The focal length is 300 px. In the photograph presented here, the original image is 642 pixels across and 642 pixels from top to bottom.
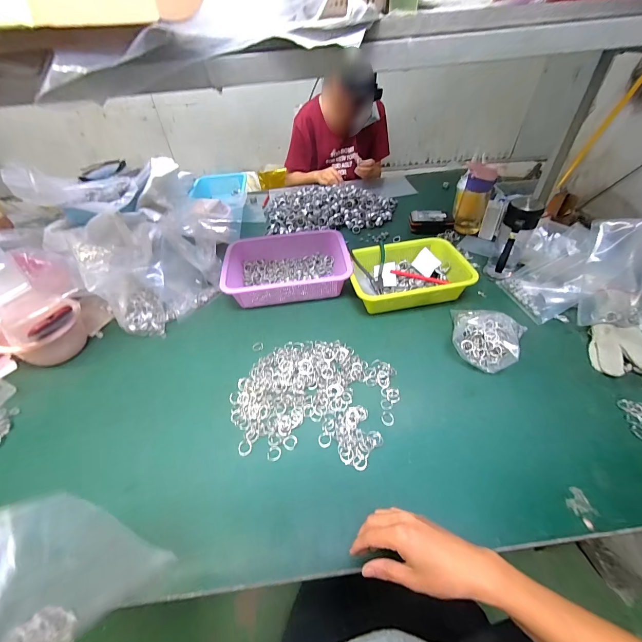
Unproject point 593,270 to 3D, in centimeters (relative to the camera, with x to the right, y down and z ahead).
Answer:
(56.6, -10.4, 61.9)

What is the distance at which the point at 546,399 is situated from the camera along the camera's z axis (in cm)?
50.8

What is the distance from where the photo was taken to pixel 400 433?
47.8 cm

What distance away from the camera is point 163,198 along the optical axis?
92.2 centimetres

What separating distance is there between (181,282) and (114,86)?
46.4cm

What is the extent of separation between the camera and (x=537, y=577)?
91.6 cm

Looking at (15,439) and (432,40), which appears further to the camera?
(15,439)

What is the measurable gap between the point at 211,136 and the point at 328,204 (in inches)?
53.98

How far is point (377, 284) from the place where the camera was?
0.702 m

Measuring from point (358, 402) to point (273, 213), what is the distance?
0.747 meters

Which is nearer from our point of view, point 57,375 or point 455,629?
point 455,629

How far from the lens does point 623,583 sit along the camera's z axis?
83.6 centimetres

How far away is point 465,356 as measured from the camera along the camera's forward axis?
55.8 cm

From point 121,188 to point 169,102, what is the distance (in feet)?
4.146

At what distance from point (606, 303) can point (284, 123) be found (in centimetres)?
187.5

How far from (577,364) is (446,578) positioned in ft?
1.557

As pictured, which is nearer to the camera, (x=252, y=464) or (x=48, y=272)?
(x=252, y=464)

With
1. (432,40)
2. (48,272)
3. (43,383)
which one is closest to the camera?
(432,40)

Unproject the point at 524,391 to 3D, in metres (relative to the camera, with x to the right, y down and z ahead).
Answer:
(0.356, 0.124, 0.521)

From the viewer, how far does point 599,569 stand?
860 mm

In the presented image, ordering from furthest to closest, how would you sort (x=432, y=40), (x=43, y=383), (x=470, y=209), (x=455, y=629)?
(x=470, y=209), (x=43, y=383), (x=455, y=629), (x=432, y=40)

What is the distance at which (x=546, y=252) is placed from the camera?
73.4 cm

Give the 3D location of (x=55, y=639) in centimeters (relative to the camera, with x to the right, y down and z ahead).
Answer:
(-25.0, 30.0, 28.0)
